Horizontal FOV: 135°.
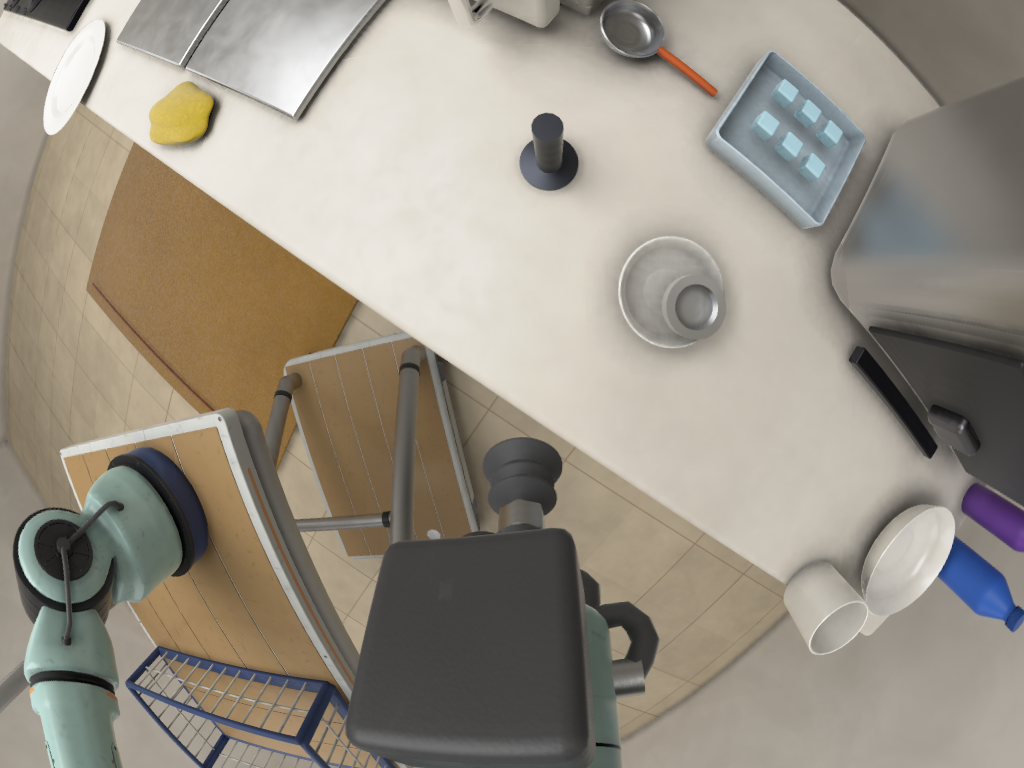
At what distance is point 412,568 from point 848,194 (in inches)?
20.98

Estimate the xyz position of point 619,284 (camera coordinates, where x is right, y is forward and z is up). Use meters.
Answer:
(0.093, 0.361, 0.086)

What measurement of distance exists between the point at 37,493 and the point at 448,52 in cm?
432.4

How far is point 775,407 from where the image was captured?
0.405 m

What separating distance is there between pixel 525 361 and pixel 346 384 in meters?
0.974

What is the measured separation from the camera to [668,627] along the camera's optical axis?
1519 mm

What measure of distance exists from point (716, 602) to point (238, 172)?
1.948 metres

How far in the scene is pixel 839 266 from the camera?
0.326m

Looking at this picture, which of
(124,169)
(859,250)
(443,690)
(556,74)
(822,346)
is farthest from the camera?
(124,169)

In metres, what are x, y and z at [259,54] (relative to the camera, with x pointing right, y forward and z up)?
(-0.304, 0.351, 0.397)

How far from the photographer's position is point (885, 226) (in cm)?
26.6

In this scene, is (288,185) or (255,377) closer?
(288,185)

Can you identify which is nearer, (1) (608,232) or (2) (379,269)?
(1) (608,232)

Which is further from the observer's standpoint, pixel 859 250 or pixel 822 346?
pixel 822 346

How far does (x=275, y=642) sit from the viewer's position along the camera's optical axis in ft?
1.524

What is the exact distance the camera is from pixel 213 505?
1.371 ft

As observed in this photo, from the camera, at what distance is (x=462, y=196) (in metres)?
0.390

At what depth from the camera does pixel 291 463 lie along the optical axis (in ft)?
4.938

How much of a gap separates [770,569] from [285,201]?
0.728m

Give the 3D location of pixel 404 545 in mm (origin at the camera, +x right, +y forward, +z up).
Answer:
(-17, 66, -26)

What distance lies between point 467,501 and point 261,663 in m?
0.865

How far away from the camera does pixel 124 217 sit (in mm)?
1334

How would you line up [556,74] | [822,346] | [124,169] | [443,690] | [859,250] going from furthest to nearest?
[124,169] → [822,346] → [556,74] → [859,250] → [443,690]
